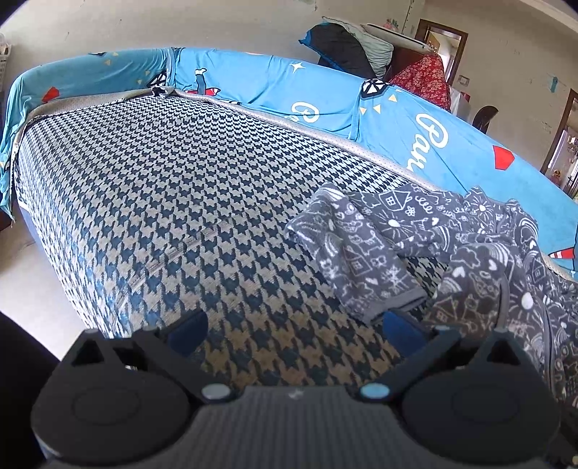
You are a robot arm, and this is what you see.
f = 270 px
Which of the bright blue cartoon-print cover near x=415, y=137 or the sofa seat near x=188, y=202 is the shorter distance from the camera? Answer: sofa seat
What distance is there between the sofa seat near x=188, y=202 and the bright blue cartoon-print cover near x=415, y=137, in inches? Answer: 18.5
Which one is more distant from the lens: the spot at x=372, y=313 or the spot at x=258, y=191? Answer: spot at x=258, y=191
